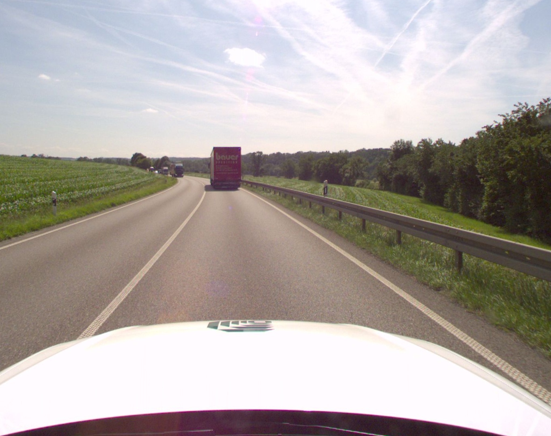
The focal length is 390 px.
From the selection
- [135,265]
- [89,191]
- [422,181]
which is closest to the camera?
[135,265]

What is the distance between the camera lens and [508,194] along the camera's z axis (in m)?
35.5

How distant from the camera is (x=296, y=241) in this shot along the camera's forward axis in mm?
8990

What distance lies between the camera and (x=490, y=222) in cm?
3932

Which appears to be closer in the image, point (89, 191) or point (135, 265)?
point (135, 265)

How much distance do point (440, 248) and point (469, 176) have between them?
146 feet

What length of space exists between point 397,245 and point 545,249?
3.16 metres

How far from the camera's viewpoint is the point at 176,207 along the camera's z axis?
17.8 m

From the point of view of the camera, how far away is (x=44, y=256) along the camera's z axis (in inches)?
290

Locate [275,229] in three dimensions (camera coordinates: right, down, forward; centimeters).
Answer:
(-7, 28, 1084)

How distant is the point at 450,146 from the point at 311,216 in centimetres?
4848

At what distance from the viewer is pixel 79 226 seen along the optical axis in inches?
447

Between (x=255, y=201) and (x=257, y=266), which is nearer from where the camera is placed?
(x=257, y=266)

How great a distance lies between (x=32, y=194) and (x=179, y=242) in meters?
22.3

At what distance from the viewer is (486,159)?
3658cm

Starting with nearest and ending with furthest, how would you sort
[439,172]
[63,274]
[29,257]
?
1. [63,274]
2. [29,257]
3. [439,172]

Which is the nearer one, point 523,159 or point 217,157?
point 523,159

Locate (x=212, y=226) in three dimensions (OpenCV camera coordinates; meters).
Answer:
(-1.86, 0.23, 11.19)

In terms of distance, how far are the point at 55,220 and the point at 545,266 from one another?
1213cm

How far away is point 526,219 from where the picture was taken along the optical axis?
3128cm

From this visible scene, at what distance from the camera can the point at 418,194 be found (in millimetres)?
81732

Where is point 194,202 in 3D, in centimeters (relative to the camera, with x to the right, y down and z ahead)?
(-434, -82, 2043)

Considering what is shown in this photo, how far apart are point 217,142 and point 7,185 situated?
18.1 m
